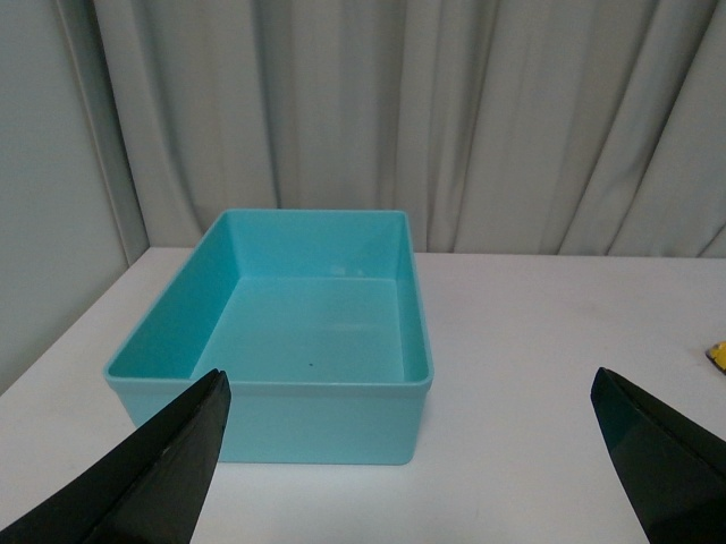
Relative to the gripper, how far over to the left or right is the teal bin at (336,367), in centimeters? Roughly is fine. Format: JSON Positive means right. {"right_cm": -4}
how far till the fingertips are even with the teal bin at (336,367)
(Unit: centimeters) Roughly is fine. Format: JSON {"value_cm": 28}
